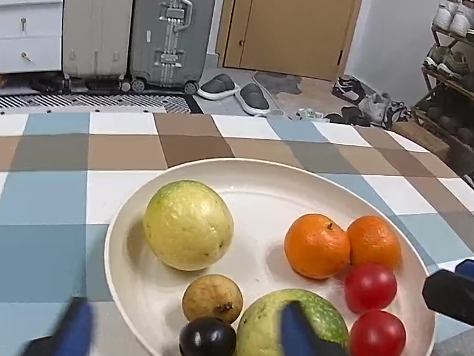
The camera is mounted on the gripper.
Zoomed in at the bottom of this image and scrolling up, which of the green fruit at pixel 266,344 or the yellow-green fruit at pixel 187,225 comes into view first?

the green fruit

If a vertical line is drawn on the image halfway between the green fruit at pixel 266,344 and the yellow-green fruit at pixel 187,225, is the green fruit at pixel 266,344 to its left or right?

right

